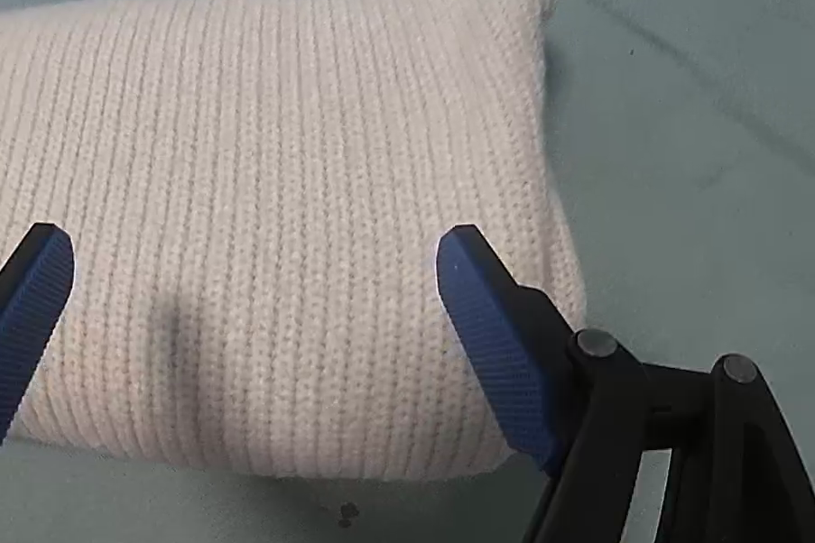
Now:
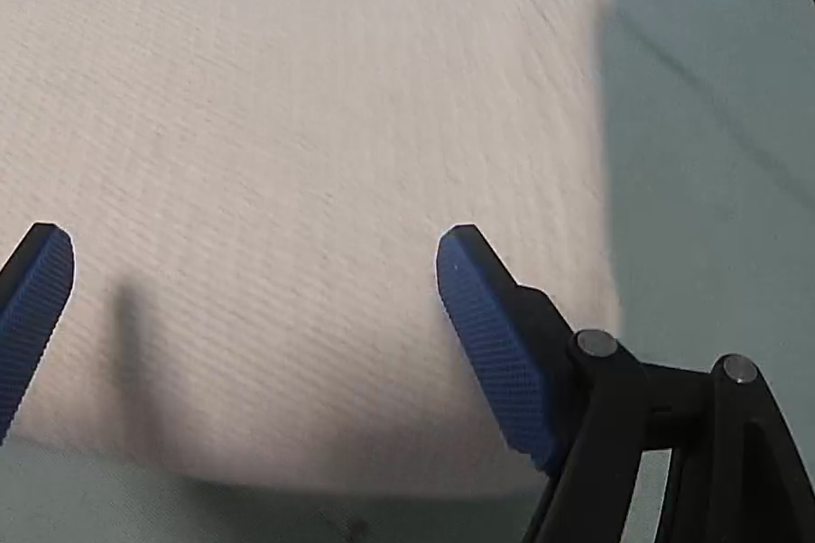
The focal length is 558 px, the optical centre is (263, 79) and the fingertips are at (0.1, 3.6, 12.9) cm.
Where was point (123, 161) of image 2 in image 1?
[97, 190]
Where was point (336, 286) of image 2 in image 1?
[290, 292]
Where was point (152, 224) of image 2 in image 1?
[125, 245]
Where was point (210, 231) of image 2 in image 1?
[174, 247]
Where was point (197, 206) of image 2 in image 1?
[161, 225]
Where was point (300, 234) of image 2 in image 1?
[254, 245]
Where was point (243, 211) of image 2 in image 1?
[201, 226]
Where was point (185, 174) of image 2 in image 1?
[150, 196]
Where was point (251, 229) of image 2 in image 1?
[209, 243]
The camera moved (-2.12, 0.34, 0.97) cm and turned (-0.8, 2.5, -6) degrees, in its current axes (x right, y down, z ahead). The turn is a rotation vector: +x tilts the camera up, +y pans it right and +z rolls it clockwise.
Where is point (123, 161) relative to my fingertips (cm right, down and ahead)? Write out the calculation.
Same point in image 1: (97, 190)
Lens distortion: small
Corrected for the turn = (97, 190) rotated by (0.8, -2.5, 6) degrees = (60, 164)
Disparity in x = 60 − 123 = -63 px
Pixels from centre = 60 − 263 = -203 px
Depth = (focal length × move right − pixels from centre × move ahead) ÷ disparity = (558 × (-2.12) − (-203) × 0.97) ÷ (-63) = (-1182.96 − (-196.91)) ÷ (-63) = -986.05 ÷ (-63) = 15.7 cm
Right of the camera = (x − centre x) × depth ÷ focal length = (123 − 263) × 15.7 ÷ 558 = -3.9 cm
Down from the camera = (y − centre y) × depth ÷ focal length = (161 − 79) × 15.7 ÷ 558 = 2.3 cm
From the fingertips = (right, down, depth) − fingertips = (-3.9, 2.3, 15.7) − (0.1, 3.6, 12.9) = (-4.0, -1.3, 2.8) cm
Would the fingertips close on that exact spot? no
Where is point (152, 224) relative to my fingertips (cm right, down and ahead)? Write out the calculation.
Same point in image 1: (125, 245)
Lens distortion: small
Corrected for the turn = (125, 245) rotated by (0.8, -2.5, 6) degrees = (83, 222)
Disparity in x = 83 − 152 = -69 px
Pixels from centre = 83 − 263 = -180 px
Depth = (focal length × move right − pixels from centre × move ahead) ÷ disparity = (558 × (-2.12) − (-180) × 0.97) ÷ (-69) = (-1182.96 − (-174.6)) ÷ (-69) = -1008.36 ÷ (-69) = 14.6 cm
Right of the camera ≈ -3.0 cm
Down from the camera ≈ 3.9 cm
From the fingertips = (right, down, depth) − fingertips = (-3.0, 3.9, 14.6) − (0.1, 3.6, 12.9) = (-3.1, 0.3, 1.7) cm
Would the fingertips close on that exact spot? maybe
